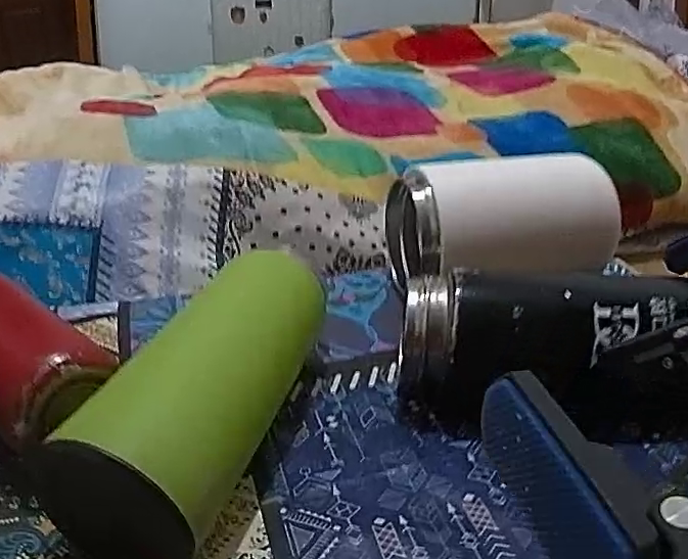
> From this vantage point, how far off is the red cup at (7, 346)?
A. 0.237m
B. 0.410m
A
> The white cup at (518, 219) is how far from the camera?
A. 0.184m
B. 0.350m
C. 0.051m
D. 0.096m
B
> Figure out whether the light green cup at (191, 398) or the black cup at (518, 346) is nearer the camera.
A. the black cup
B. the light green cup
B
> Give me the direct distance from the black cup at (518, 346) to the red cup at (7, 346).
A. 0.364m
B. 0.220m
B
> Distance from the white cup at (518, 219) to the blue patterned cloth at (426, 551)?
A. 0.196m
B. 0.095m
A
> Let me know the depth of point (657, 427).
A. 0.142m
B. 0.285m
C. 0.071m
B
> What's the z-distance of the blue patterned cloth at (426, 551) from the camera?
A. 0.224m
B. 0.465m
A
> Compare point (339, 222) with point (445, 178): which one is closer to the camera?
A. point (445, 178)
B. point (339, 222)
A
